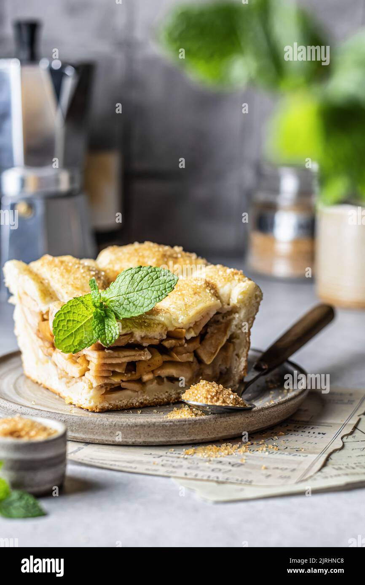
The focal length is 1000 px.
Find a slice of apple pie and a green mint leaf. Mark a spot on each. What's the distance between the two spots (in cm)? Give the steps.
Slice of apple pie: pixel (136, 339), depth ≈ 45.5 cm
Green mint leaf: pixel (138, 290), depth ≈ 45.3 cm
Gap in the image plane ≈ 2.2 cm
Depth gap = 45.5 - 45.3 = 0.2 cm
Distance = √(gap in the image plane² + depth gap²) = √(2.2² + 0.2²) = 2.2 cm
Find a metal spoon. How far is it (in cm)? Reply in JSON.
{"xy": [277, 354], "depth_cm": 51.1}
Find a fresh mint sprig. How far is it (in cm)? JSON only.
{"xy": [110, 307], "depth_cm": 45.0}
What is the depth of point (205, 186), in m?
0.88
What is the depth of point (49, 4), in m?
0.82
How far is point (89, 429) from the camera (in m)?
0.43
